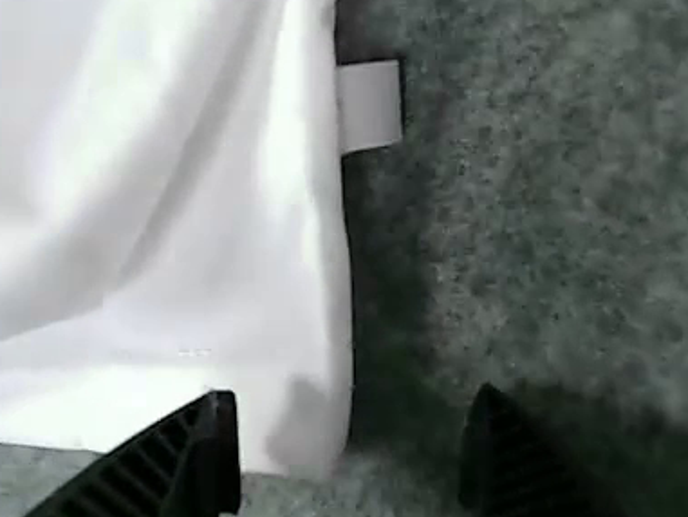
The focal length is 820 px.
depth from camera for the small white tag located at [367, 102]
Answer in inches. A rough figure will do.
6
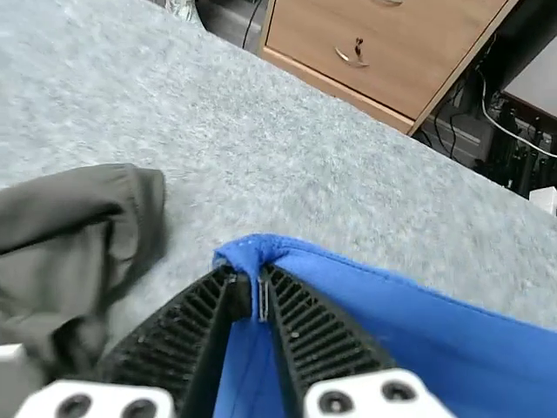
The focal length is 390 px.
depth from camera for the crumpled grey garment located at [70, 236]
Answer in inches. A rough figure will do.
10
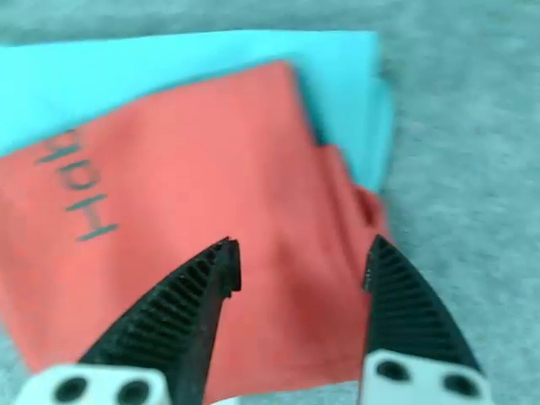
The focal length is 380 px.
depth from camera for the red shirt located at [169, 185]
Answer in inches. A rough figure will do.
7
